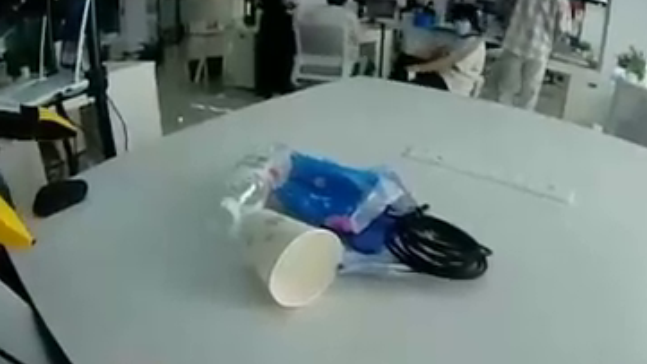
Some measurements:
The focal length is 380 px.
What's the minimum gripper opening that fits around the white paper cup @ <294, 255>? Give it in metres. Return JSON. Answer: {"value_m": 0.087}
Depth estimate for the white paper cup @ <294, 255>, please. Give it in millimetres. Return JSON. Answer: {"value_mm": 308}
